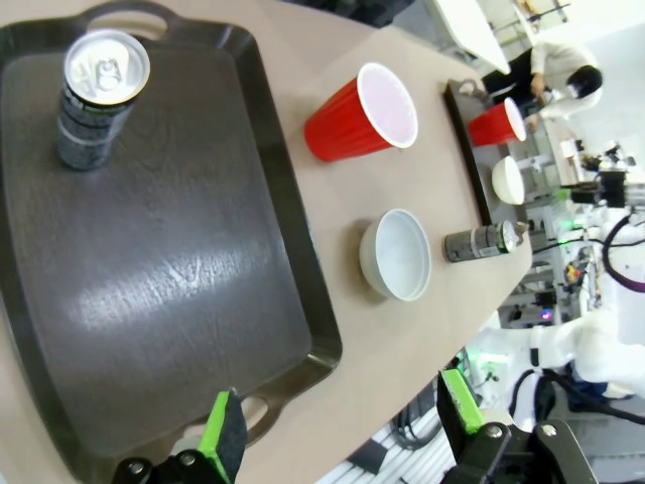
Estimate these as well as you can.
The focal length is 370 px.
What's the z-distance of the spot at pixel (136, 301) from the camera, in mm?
274

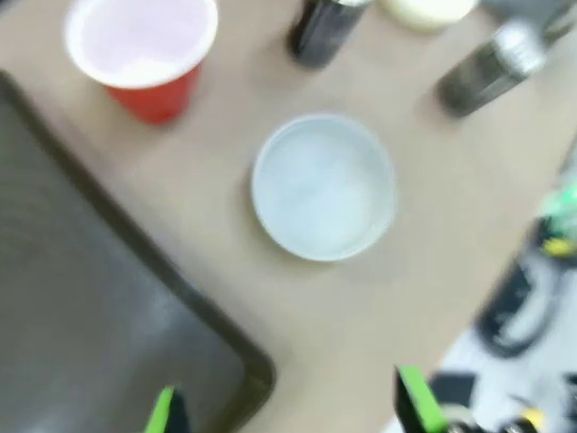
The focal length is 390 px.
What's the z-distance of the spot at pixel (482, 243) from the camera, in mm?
363

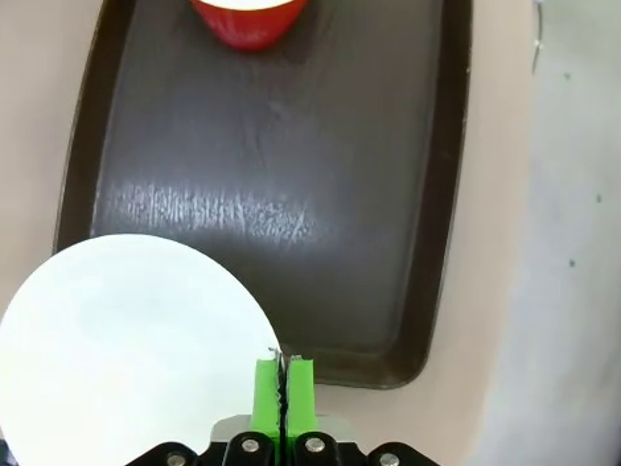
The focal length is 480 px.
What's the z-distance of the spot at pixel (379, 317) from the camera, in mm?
372

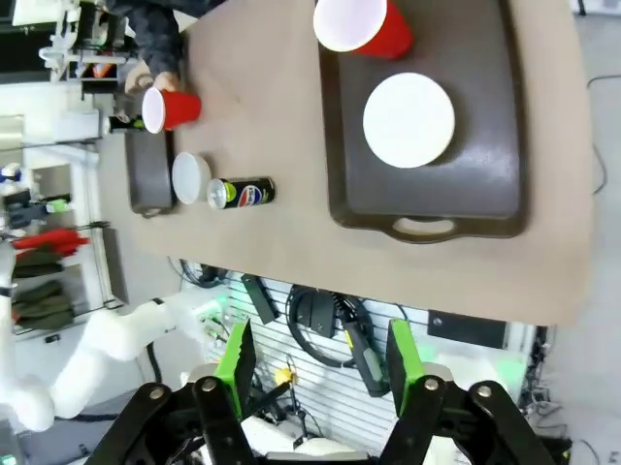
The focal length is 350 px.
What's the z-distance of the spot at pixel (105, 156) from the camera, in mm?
3636

